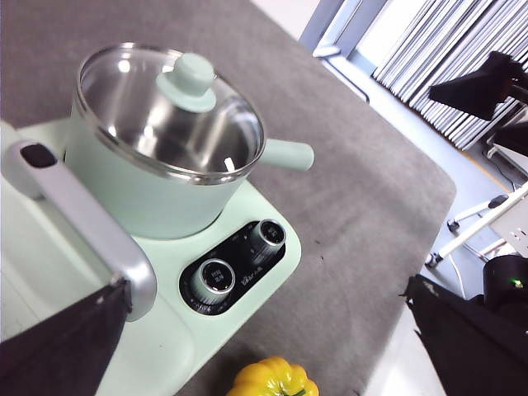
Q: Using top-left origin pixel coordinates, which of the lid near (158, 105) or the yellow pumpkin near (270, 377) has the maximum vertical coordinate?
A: the yellow pumpkin
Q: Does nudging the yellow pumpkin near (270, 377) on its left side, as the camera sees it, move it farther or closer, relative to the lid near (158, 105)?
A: farther
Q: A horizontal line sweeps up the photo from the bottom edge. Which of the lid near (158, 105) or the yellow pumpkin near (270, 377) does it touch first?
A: the yellow pumpkin
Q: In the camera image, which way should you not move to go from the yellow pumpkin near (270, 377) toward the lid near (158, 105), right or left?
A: right
